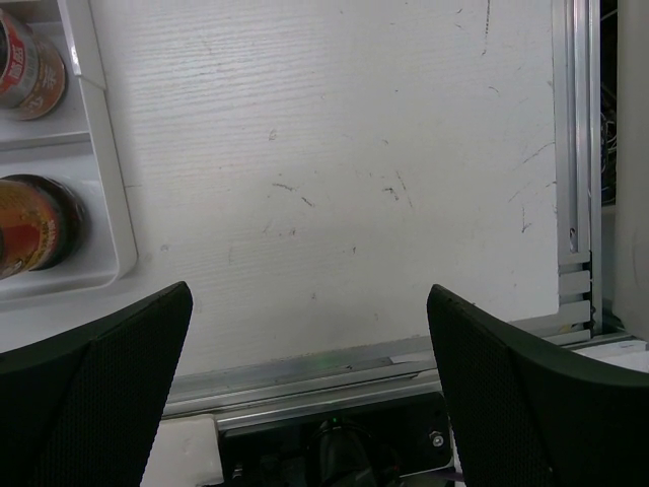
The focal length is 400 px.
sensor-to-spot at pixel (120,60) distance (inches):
11.1
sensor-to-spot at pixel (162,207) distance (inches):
11.9
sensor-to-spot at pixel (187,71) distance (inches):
11.4
